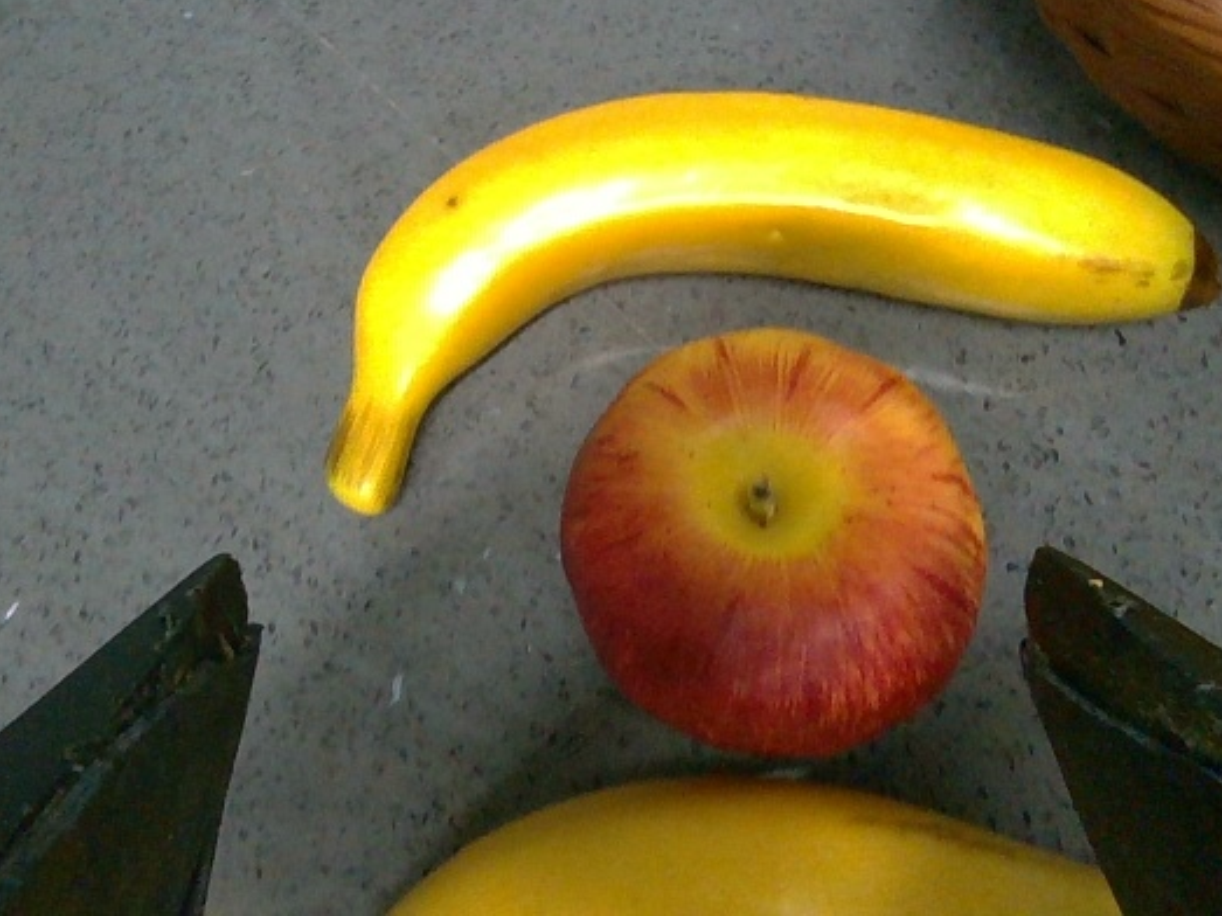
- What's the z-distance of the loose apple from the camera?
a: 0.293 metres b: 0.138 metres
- b
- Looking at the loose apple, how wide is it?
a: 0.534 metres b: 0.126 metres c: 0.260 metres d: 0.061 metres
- d
